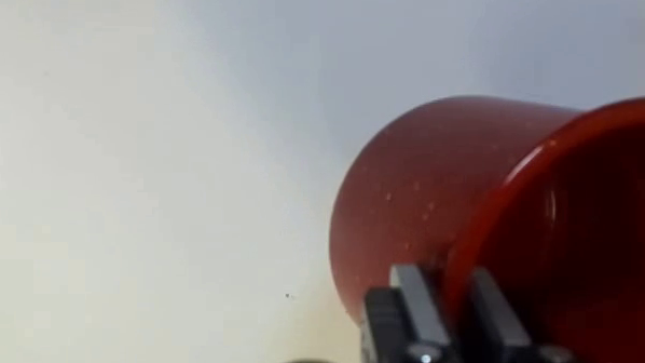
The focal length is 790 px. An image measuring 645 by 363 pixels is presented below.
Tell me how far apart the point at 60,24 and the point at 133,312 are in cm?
12.5

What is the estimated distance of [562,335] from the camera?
0.23m

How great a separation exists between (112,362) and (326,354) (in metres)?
0.10

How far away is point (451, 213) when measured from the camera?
0.17m

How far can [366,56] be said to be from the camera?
302 millimetres

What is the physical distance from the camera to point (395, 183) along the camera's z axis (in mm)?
206

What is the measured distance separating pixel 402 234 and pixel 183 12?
0.491 feet

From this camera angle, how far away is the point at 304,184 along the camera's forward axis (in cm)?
31.9

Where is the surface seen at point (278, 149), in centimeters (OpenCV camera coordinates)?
(-1.7, -1.2, 31.4)

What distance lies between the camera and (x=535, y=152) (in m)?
0.16

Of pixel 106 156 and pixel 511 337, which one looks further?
pixel 106 156

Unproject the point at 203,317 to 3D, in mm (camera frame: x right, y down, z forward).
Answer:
(-52, 59, 341)

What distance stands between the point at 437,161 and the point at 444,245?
0.03m

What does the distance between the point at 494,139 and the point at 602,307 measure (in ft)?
0.26

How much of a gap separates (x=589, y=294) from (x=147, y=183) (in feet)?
0.58

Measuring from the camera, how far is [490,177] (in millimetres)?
164

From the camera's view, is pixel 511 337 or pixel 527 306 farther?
pixel 527 306

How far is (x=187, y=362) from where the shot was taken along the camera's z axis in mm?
349

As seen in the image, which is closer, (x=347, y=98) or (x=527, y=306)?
(x=527, y=306)

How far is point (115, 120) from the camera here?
31.3 cm

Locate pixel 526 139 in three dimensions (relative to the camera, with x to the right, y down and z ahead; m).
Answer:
(0.042, -0.008, 0.167)

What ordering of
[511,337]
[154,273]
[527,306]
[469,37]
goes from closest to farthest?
[511,337] < [527,306] < [469,37] < [154,273]

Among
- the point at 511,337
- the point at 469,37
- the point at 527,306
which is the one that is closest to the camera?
the point at 511,337
